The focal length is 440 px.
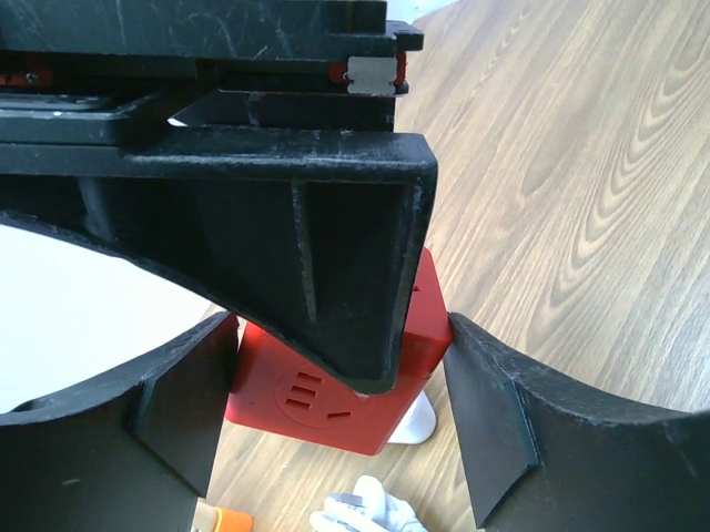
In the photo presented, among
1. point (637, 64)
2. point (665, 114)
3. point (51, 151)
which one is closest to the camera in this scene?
point (51, 151)

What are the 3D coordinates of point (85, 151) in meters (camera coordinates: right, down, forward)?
(-0.045, -0.020, 0.071)

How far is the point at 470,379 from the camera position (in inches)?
3.99

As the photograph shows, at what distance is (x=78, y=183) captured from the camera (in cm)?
7.7

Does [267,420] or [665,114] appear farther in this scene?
[665,114]

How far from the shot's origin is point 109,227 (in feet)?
0.262

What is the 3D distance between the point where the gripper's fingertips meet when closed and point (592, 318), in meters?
0.180

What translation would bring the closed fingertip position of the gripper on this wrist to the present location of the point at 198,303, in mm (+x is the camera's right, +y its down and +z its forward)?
(-250, 33, 543)

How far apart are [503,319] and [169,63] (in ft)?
0.874

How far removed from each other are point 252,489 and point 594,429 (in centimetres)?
38.3

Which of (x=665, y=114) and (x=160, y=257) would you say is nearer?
(x=160, y=257)

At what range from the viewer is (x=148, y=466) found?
0.077 m

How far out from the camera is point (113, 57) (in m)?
0.076

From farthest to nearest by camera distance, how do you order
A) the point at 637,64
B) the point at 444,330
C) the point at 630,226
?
the point at 637,64 > the point at 630,226 > the point at 444,330

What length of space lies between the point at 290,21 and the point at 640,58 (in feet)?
1.254

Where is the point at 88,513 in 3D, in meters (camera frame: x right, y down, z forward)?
(-0.040, 0.036, 0.064)

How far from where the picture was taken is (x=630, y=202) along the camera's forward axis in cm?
28.0

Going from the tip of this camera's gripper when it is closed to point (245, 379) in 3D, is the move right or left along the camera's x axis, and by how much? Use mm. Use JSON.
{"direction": "left", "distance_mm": 27}

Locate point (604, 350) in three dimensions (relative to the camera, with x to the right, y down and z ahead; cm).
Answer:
(13.8, 4.4, 24.1)

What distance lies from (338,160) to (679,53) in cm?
37.5

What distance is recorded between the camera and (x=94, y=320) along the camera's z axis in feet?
2.034

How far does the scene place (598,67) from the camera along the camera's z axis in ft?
1.220

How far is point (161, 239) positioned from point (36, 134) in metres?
0.027

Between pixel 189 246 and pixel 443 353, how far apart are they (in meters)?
0.075

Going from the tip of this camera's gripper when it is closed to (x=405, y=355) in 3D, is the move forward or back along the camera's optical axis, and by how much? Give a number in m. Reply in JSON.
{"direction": "back", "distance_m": 0.024}

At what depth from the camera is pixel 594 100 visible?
354 mm

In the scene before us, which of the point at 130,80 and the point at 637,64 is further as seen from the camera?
the point at 637,64
